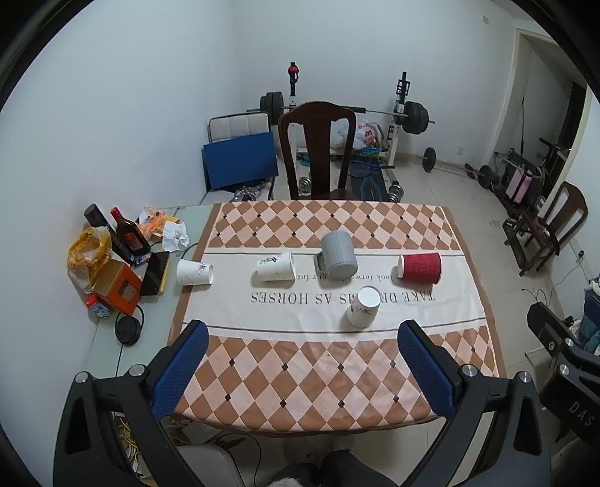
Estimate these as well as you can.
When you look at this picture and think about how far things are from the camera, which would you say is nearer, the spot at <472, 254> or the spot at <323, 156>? the spot at <323, 156>
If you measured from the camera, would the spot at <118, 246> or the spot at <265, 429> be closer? the spot at <265, 429>
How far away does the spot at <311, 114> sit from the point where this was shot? 39.4 in
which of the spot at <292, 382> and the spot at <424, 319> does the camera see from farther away the spot at <424, 319>
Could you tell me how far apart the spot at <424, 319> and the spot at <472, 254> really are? 57.9 in
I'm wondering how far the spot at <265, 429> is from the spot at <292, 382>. 4.8 in
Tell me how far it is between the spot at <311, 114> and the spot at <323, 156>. 9.6 in
